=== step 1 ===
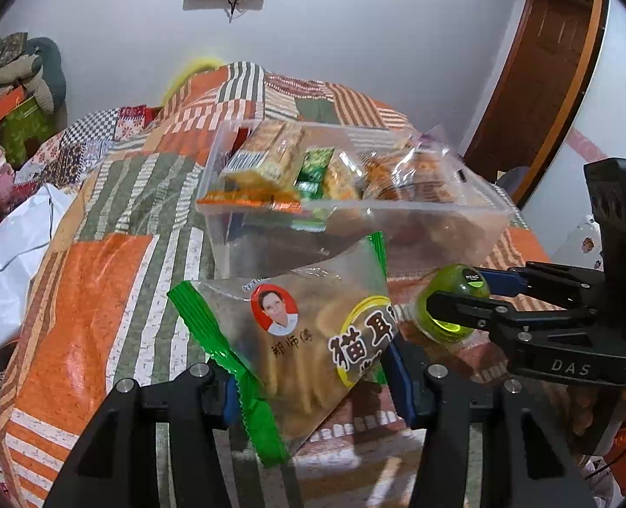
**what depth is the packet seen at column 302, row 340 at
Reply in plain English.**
Somewhere near 0.080m.

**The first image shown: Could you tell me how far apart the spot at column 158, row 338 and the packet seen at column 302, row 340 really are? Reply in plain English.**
My estimate is 0.120m.

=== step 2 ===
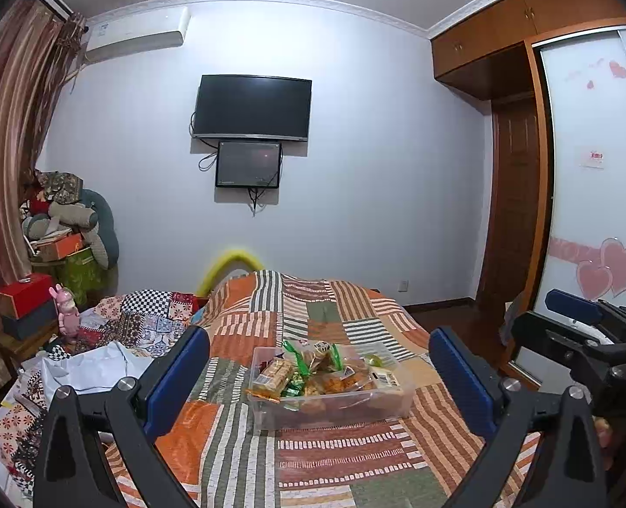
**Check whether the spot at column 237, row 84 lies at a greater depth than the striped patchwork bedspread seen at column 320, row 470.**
Yes.

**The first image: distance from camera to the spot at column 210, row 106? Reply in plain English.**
Around 0.461m.

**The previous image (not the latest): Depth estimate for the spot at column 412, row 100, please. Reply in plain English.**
About 1.581m.

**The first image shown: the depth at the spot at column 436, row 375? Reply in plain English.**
It's roughly 0.070m from the lens.

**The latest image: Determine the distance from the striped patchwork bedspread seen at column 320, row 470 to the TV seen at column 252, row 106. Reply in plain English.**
It's about 1.714m.

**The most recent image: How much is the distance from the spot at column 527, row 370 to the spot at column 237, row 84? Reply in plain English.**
Roughly 2.432m in a straight line.

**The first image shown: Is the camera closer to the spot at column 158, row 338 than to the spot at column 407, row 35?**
Yes.

